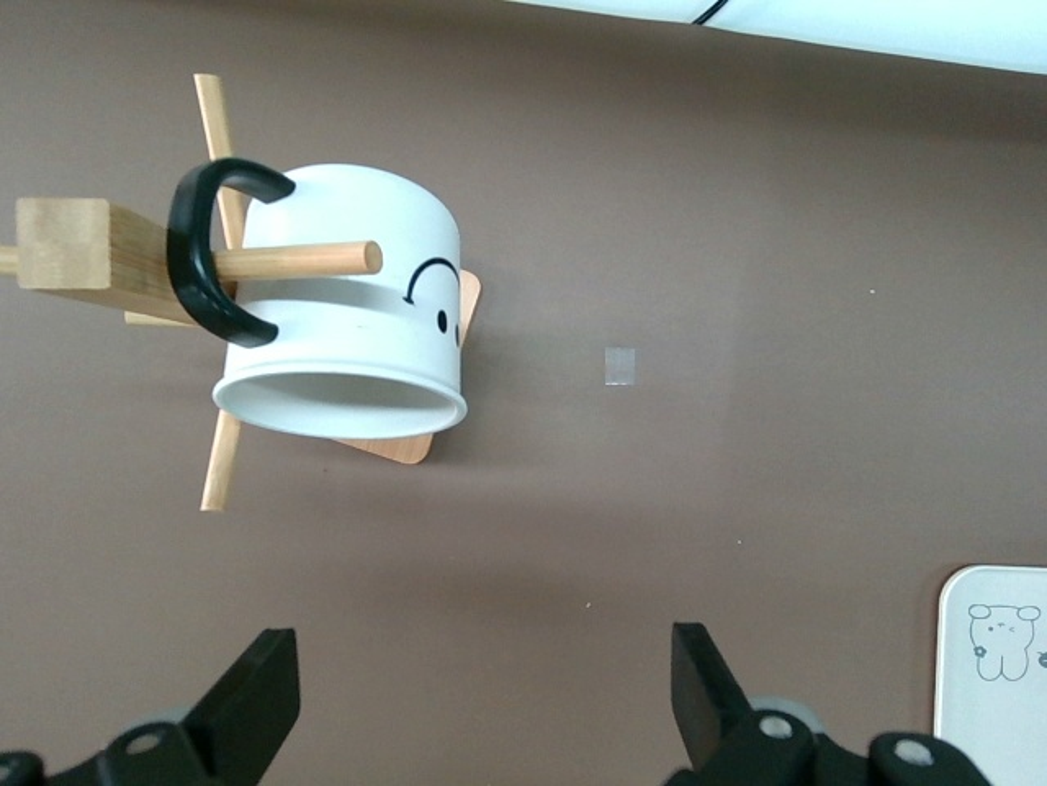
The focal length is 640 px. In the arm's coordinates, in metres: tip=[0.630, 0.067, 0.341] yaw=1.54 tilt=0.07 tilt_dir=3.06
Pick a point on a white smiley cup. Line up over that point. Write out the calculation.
White smiley cup: at (347, 356)
Where the gripper would land: (516, 468)
Offset right in the picture ≈ -0.048 m
Offset up in the picture ≈ 0.077 m
Picture right, in the arm's axes = (cos(yaw), sin(yaw)) = (cos(1.54), sin(1.54)) = (0.031, 1.000)
Picture up, in the arm's axes = (-sin(yaw), cos(yaw)) = (-1.000, 0.031)
Move = offset right · picture right + offset up · picture up = -0.048 · (0.031, 1.000) + 0.077 · (-1.000, 0.031) = (-0.078, -0.046) m
Goal = tip + move = (0.630, 0.067) + (-0.078, -0.046) = (0.552, 0.021) m
Length of the move = √((-0.078)² + (-0.046)²) = 0.091 m
Lined up before moving (within 0.02 m)? 0.091 ≥ 0.02, so no
